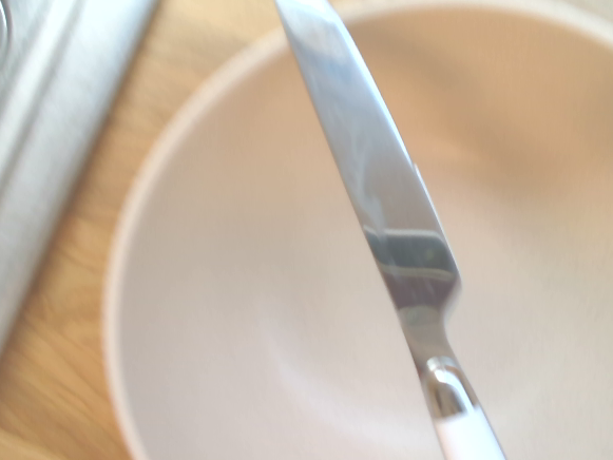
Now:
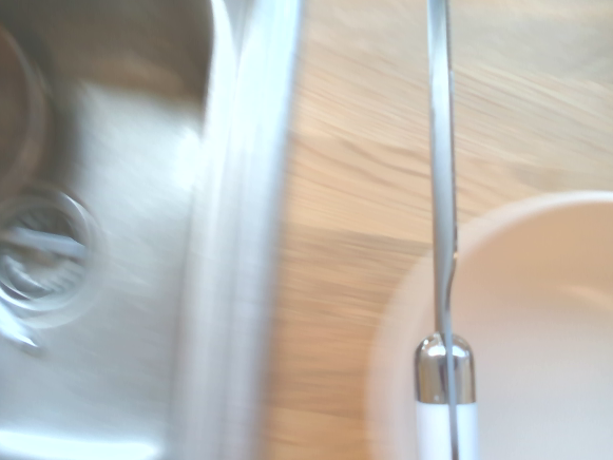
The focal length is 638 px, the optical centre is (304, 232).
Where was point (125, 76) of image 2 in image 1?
out of view
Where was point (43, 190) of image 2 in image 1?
out of view
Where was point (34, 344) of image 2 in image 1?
out of view
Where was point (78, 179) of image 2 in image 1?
out of view
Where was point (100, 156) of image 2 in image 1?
out of view
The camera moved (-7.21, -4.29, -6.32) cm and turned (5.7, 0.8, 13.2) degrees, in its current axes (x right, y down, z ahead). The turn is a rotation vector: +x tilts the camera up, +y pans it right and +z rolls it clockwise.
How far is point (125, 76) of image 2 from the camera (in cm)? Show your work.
Same point in image 1: out of view, so can't triangulate
Depth: about 54.5 cm
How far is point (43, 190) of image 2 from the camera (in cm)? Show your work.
Same point in image 1: out of view, so can't triangulate
Depth: about 54.7 cm
